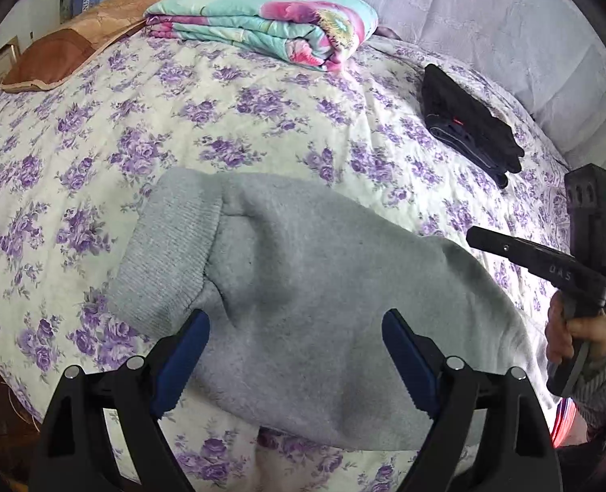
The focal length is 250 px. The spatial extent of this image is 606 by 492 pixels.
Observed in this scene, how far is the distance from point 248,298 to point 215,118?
0.21m

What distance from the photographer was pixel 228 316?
125 millimetres

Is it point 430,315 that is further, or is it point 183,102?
point 183,102

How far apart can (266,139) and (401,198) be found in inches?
6.68

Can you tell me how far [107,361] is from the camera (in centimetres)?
11.7

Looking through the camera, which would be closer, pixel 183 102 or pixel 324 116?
pixel 183 102

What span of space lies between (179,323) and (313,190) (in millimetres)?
113

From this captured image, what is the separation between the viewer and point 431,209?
0.965 ft

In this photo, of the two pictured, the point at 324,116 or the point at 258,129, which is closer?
the point at 258,129

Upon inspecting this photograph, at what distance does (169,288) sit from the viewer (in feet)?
0.35

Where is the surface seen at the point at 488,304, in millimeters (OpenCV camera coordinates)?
(189, 58, 195)

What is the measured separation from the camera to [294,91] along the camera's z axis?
289 millimetres

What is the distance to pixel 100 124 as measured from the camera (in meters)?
0.19

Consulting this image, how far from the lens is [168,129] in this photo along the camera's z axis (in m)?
0.22

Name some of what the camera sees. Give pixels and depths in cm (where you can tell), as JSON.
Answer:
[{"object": "brown pillow", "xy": [57, 59]}, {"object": "grey fleece pants", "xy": [306, 305], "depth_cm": 14.1}, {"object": "floral bedspread", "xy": [258, 124], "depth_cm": 24.9}]

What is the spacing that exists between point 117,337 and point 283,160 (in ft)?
0.70

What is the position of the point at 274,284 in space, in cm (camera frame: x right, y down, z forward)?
(-1.5, 2.1, 13.2)

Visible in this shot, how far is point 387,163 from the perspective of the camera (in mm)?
297
